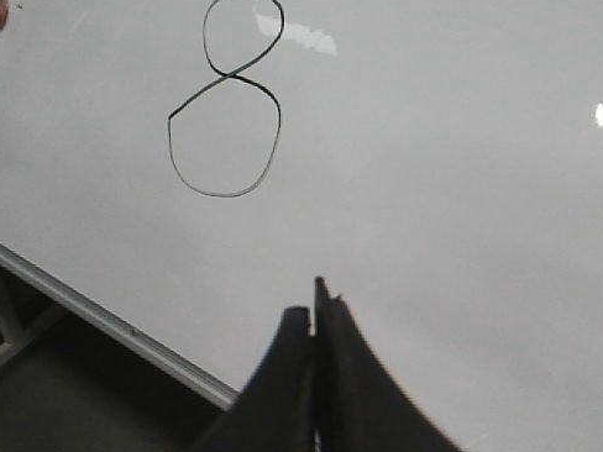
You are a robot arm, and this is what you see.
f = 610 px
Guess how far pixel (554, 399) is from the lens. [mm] roughly 358 mm
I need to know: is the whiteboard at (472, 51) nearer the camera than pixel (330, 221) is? yes
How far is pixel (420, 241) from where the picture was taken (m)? roughly 0.389 m
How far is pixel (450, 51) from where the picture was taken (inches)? roughly 14.5 in
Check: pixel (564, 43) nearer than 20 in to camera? yes
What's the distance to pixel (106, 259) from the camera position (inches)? roughly 20.8 in
